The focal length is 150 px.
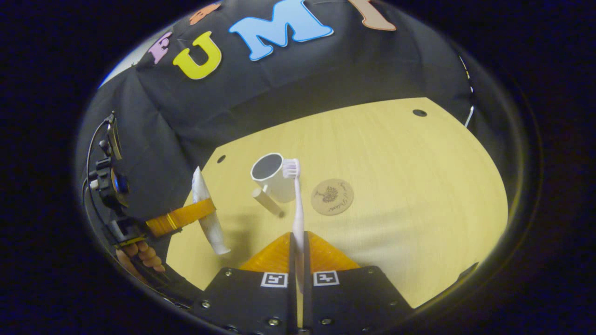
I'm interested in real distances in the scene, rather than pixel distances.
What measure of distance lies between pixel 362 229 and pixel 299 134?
41.2 cm

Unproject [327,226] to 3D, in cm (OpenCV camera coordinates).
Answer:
(5.1, 10.8, 24.0)

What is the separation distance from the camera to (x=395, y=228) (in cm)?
18.9

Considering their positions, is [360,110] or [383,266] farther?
[360,110]

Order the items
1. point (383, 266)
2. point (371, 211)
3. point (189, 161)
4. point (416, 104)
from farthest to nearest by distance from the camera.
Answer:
point (189, 161)
point (416, 104)
point (371, 211)
point (383, 266)

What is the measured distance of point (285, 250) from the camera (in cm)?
10.8

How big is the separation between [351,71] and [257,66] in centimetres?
36.0

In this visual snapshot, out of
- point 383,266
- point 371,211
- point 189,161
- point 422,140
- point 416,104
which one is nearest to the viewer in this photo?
point 383,266

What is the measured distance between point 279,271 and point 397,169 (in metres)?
0.297

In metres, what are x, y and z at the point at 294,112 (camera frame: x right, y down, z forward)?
(-0.015, -0.287, 0.599)

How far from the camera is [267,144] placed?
55.2cm

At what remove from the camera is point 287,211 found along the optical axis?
11.68 inches

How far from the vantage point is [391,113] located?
1.321ft

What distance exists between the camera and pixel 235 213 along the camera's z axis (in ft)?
1.172

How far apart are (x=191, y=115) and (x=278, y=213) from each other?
0.843m

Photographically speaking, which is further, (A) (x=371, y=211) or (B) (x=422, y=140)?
(B) (x=422, y=140)

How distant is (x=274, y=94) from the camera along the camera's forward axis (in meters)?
0.539

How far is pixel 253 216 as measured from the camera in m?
0.324

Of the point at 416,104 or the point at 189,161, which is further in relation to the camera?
the point at 189,161

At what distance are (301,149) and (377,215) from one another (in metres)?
0.306

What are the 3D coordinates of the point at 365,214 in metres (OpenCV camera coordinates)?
(0.115, 0.083, 0.230)

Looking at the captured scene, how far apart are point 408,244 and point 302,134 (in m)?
0.472

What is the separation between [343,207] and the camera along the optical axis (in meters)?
0.250
